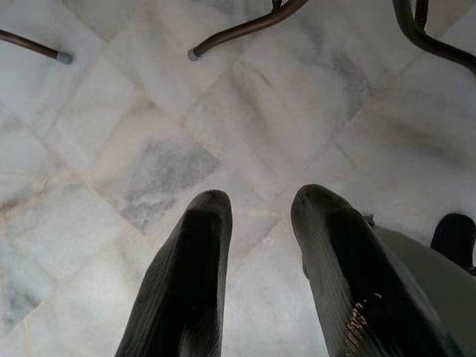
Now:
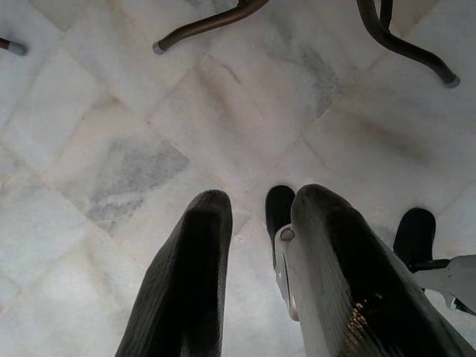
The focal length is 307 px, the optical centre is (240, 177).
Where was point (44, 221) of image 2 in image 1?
[82, 219]
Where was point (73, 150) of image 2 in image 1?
[110, 152]
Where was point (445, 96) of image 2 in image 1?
out of view
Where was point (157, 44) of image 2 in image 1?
[192, 51]
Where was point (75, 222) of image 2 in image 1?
[110, 220]
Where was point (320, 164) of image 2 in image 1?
[351, 167]
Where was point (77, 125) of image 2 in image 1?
[115, 128]
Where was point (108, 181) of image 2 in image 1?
[142, 181]
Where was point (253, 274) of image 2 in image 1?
[282, 277]
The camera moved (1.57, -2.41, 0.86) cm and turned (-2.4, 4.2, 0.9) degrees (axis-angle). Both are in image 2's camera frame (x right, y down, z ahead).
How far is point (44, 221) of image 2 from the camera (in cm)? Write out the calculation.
Same point in image 1: (82, 219)
Lens distortion: small
With the camera's turn undone = (82, 219) rotated by (2.4, -4.2, -0.9) degrees = (54, 210)
Parallax in y = 210 - 221 = -11 px
Pixels from centre = 210 - 177 = 33 px
Depth = (focal length × move down - pixels from centre × move ahead) / parallax = (307 × (-2.41) - 33 × 0.86) / (-11) = (-739.87 - 28.38) / (-11) = -768.25 / (-11) = 69.8 cm
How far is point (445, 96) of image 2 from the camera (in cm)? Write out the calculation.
Same point in image 1: out of view, so can't triangulate
Depth ≈ 63.9 cm
